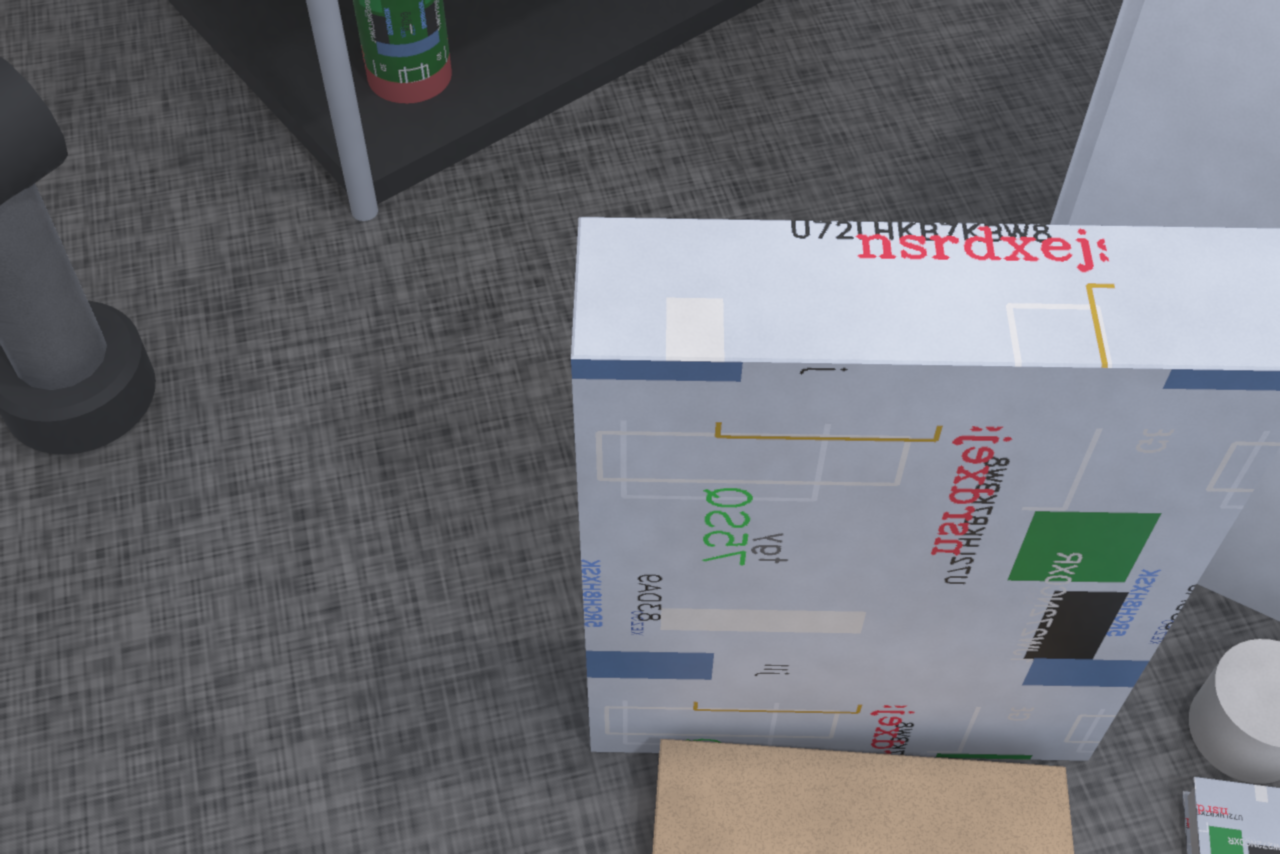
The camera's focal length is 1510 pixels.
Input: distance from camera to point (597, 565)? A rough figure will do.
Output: 0.52 metres.
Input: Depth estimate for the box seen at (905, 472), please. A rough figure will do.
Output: 0.47 metres.
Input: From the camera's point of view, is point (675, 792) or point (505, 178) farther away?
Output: Point (505, 178).
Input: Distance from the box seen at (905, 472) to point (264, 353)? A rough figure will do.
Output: 0.41 metres.
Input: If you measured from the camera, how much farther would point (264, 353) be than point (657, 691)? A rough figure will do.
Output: 0.17 metres.
